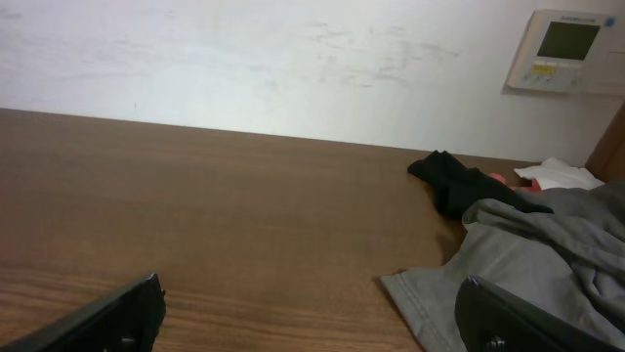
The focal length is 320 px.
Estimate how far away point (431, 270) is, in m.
0.331
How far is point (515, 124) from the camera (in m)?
0.596
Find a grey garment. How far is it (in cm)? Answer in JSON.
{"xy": [550, 255], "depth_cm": 29.9}
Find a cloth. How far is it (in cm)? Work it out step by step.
Position in the image: (554, 175)
Edges: (517, 173), (590, 173)
Span in the image = 590 - 517 = 73 px
Physical span ~ 12.1 cm
Depth = focal length * physical span / span in the image = 320 * 12.1 / 73 = 53.0 cm
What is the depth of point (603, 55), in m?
0.521
